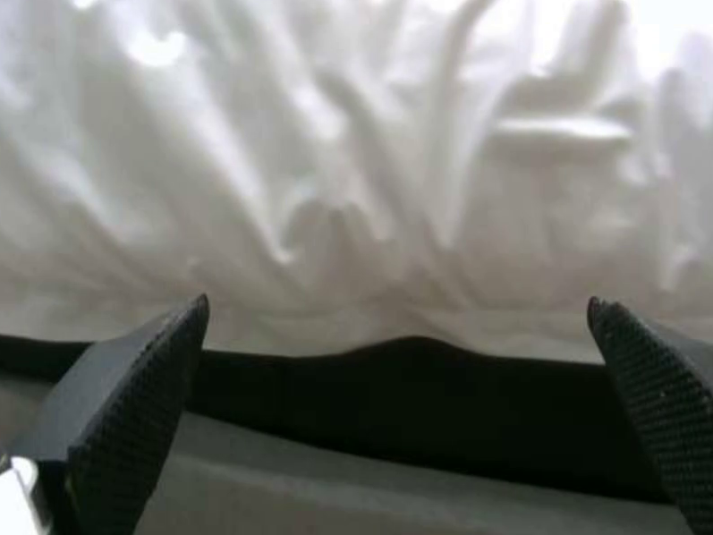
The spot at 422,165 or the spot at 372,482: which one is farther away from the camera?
The spot at 372,482.
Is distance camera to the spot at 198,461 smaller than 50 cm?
Yes.
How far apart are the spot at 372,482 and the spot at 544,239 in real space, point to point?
23.2 cm.
